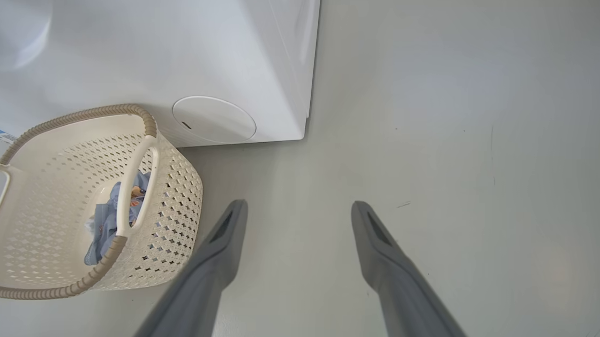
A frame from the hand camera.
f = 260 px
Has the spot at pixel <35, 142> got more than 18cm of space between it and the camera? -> yes
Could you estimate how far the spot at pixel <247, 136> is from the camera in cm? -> 36.6cm
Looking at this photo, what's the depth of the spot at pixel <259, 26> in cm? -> 21.5cm
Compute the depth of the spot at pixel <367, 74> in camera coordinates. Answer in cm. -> 40.2cm
